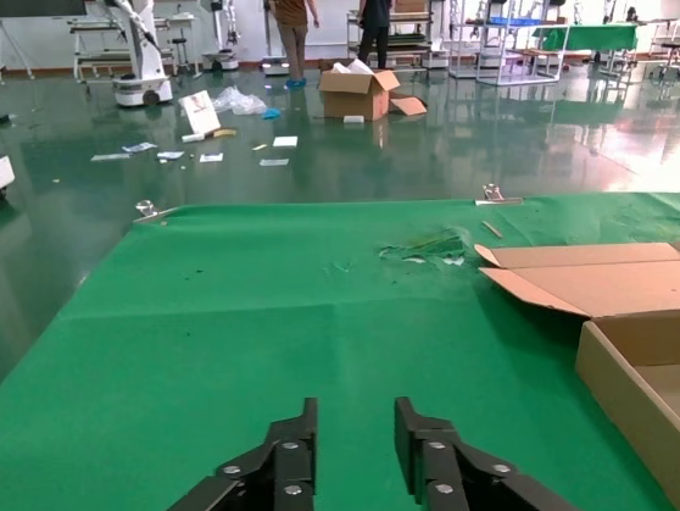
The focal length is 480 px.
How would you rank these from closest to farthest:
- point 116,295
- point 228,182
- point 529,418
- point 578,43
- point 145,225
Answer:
point 529,418 < point 116,295 < point 145,225 < point 228,182 < point 578,43

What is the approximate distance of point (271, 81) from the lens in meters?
5.205

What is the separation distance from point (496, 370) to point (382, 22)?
476.1 cm

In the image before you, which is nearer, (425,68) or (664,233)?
(664,233)

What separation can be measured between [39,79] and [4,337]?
15.911 feet

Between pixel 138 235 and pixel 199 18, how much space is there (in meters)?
5.309

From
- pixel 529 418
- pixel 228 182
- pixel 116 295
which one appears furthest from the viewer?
pixel 228 182

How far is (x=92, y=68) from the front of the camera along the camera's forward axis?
5.062 meters

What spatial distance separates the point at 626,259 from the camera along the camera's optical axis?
609 millimetres

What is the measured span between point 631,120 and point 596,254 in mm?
3860

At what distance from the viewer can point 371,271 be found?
24.50 inches

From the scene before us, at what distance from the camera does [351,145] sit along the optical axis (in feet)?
11.063

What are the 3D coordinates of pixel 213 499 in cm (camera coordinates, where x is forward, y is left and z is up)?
(11.1, 2.9, -5.6)

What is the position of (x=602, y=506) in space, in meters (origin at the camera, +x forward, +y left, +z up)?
(0.317, -0.173, -0.165)

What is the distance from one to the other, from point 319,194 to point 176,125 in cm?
184.3

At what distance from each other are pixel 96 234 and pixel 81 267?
319mm

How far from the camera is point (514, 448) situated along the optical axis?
36.1cm

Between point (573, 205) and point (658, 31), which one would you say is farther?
point (658, 31)

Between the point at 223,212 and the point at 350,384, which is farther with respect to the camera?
the point at 223,212

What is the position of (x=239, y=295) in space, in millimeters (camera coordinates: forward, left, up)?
(578, 121, -48)

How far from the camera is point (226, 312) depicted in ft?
1.793

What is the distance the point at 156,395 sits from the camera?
43.2cm

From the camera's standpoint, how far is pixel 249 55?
5.539 metres
